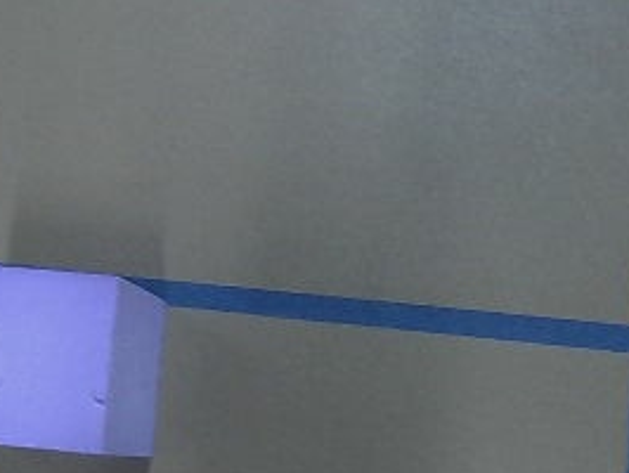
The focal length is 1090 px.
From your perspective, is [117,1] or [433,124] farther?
[117,1]

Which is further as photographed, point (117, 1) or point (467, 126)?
point (117, 1)

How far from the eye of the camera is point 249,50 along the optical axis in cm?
44.1

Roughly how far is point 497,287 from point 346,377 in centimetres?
6.6

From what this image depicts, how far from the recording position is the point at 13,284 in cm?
37.0

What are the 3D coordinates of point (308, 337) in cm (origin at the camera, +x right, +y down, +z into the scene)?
(-0.2, 3.8, 41.4)

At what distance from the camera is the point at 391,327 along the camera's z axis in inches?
16.16

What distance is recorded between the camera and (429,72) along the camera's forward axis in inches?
16.92

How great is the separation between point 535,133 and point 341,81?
7.7 centimetres

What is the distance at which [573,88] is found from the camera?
421 millimetres

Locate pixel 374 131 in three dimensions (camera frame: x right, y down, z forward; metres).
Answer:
(0.023, -0.040, 0.428)

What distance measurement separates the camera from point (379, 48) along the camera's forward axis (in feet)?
1.424

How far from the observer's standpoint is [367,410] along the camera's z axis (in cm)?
40.5

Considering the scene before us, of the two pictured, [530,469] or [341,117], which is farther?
[341,117]

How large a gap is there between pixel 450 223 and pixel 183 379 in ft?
0.388

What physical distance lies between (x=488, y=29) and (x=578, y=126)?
51mm

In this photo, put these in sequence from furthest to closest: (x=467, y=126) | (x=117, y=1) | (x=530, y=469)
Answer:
(x=117, y=1) → (x=467, y=126) → (x=530, y=469)

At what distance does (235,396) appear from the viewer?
16.22 inches

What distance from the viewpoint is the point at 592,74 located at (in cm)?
42.2

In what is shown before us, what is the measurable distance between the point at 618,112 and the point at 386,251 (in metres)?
0.101

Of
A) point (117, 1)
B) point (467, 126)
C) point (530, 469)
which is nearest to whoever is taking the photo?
point (530, 469)

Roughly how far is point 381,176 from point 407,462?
0.360ft

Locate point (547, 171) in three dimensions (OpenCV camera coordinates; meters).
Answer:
(0.088, -0.024, 0.416)
